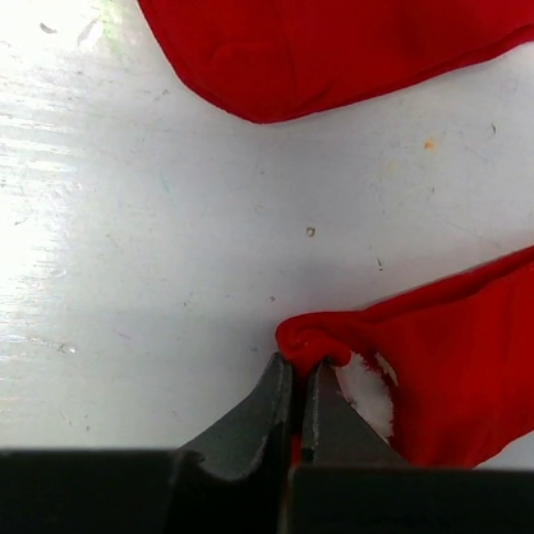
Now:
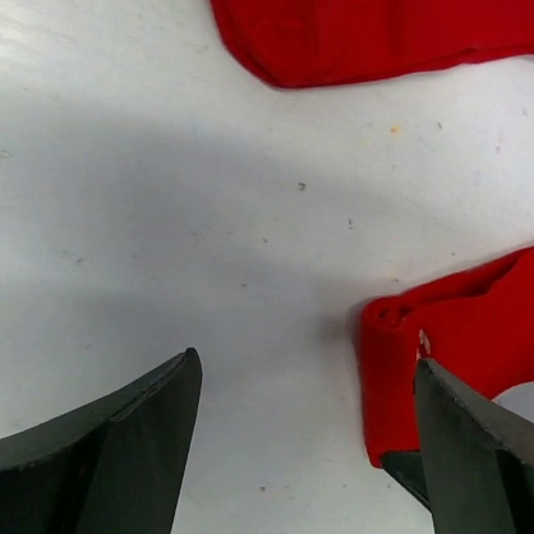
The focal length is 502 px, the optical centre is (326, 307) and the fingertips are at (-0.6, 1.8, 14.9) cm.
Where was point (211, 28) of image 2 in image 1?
[169, 69]
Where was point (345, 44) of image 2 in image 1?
[338, 57]
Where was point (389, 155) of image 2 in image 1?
[424, 177]
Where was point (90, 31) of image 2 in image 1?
[24, 101]
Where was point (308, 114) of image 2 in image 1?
[309, 146]
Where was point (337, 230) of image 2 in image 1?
[365, 275]
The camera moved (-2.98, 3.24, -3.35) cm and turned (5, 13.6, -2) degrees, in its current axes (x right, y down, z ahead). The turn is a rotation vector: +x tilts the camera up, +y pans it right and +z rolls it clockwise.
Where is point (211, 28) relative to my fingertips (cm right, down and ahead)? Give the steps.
Match in image 1: (169, 69)
Lens distortion: small
Without the rotation = (169, 69) rotated by (-5, -13.6, 2) degrees = (43, 91)
Parallax in x = 43 - 211 = -168 px
Pixels from centre = 43 - 326 = -283 px
Depth = (focal length * move right - pixels from centre * move ahead) / parallax = (502 * (-2.98) - (-283) * (-3.35)) / (-168) = (-1495.96 - 948.05) / (-168) = -2444.01 / (-168) = 14.5 cm
Right of the camera = (x - centre x) * depth / focal length = (211 - 326) * 14.5 / 502 = -3.3 cm
Down from the camera = (y - centre y) * depth / focal length = (28 - 307) * 14.5 / 502 = -8.1 cm
Offset = (right, down, depth) - fingertips = (-3.3, -8.1, 14.5) - (-0.6, 1.8, 14.9) = (-2.7, -9.9, -0.4) cm
Between the fingers? no
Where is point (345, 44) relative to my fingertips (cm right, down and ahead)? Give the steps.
Match in image 1: (338, 57)
Lens distortion: small
Without the rotation = (338, 57) rotated by (-5, -13.6, 2) degrees = (227, 104)
Parallax in x = 227 - 345 = -118 px
Pixels from centre = 227 - 326 = -99 px
Depth = (focal length * move right - pixels from centre * move ahead) / parallax = (502 * (-2.98) - (-99) * (-3.35)) / (-118) = (-1495.96 - 331.65) / (-118) = -1827.61 / (-118) = 15.5 cm
Right of the camera = (x - centre x) * depth / focal length = (345 - 326) * 15.5 / 502 = 0.6 cm
Down from the camera = (y - centre y) * depth / focal length = (44 - 307) * 15.5 / 502 = -8.1 cm
Offset = (right, down, depth) - fingertips = (0.6, -8.1, 15.5) - (-0.6, 1.8, 14.9) = (1.2, -9.9, 0.6) cm
Between the fingers? no
